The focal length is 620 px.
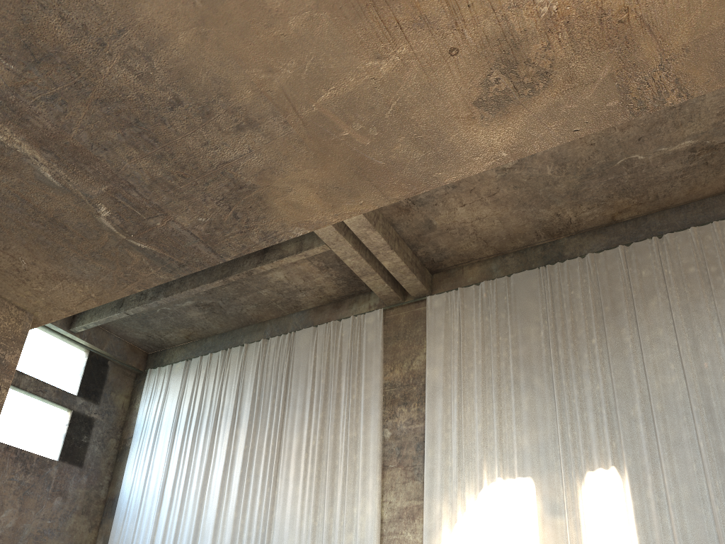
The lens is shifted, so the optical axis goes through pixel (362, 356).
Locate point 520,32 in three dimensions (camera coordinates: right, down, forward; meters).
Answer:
(0.72, -1.47, 2.83)

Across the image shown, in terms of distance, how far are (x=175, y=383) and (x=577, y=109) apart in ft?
49.7

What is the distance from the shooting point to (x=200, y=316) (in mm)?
16266

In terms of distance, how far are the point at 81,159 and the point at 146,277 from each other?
1.22 metres

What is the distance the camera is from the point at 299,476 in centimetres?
1337

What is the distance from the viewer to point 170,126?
3.43 meters

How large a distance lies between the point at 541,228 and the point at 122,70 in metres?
10.5

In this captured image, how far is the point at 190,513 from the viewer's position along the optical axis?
14544mm

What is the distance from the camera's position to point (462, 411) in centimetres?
1194

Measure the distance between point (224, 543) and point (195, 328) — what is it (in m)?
6.00

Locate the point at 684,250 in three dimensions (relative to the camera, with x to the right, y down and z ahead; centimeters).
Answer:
(572, -188, 1107)

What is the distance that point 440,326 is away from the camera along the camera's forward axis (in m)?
13.1

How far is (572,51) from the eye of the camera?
2901mm

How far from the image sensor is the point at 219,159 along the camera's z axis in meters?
3.63

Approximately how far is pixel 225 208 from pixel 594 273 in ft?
30.9

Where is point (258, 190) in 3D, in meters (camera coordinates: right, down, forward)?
(-0.64, -1.03, 3.85)

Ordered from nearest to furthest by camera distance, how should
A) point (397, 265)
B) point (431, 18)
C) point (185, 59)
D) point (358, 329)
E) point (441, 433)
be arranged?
point (431, 18) < point (185, 59) < point (441, 433) < point (397, 265) < point (358, 329)

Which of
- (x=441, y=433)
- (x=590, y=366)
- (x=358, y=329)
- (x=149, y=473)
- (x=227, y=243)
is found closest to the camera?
(x=227, y=243)

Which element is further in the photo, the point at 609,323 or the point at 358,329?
the point at 358,329

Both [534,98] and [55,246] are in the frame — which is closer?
[534,98]

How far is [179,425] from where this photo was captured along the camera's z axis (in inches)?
632

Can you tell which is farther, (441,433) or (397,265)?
(397,265)

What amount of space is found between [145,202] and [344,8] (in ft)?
6.21
